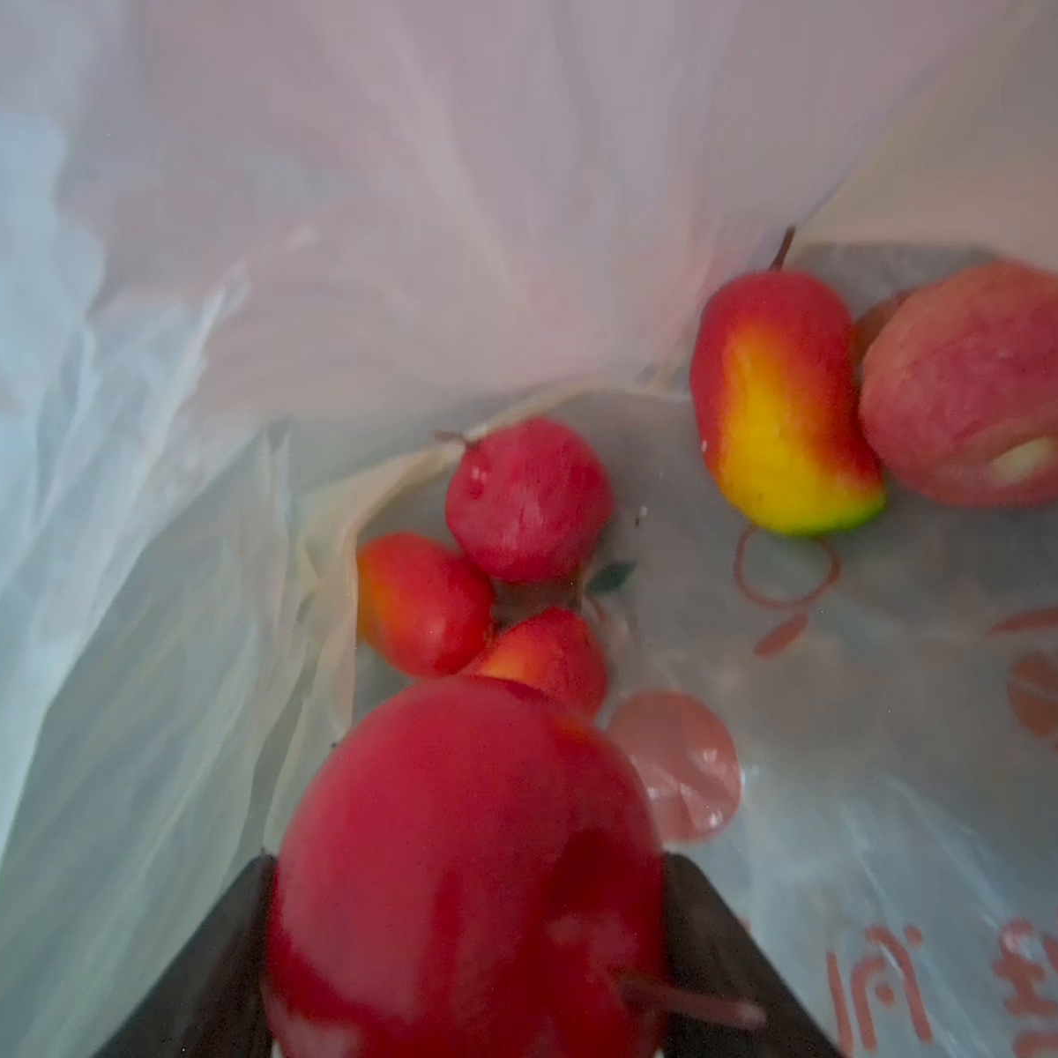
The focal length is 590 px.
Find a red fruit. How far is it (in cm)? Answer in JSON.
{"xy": [466, 905], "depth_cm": 7.3}
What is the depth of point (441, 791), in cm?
8.0
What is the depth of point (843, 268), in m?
0.22
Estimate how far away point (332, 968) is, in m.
0.07
